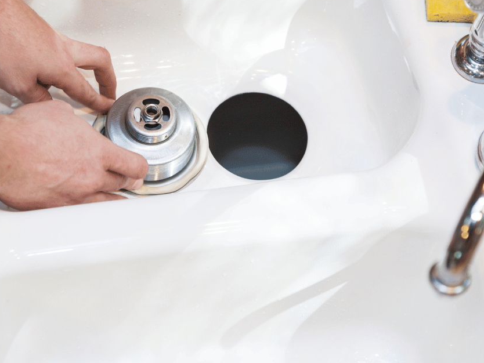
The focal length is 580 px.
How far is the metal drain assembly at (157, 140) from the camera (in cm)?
69.7
